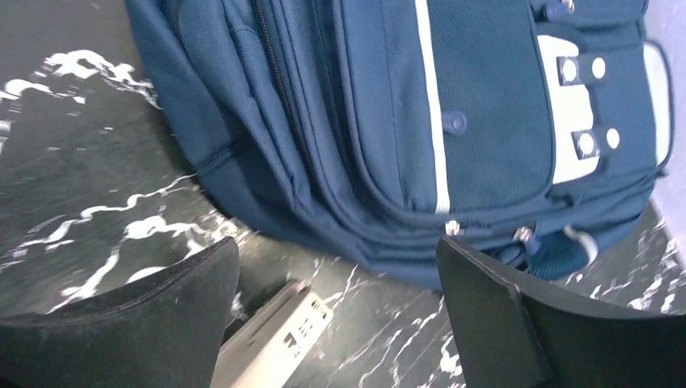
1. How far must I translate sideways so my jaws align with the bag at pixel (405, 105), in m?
Best guess: 0.044 meters to the right.
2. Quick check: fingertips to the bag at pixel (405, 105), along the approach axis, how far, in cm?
8.2 centimeters along the approach axis.
